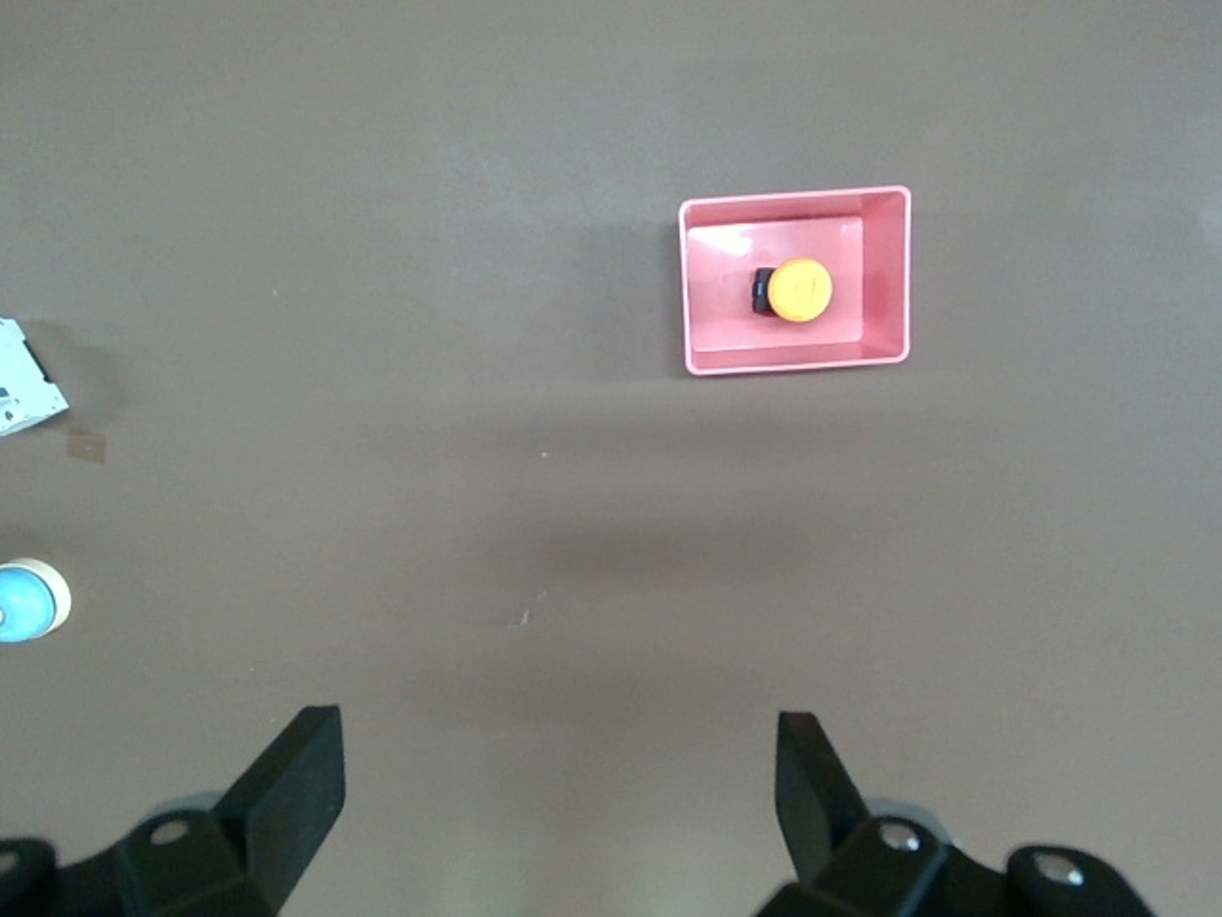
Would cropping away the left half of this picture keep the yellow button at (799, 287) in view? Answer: yes
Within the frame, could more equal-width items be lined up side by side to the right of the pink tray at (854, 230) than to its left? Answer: no
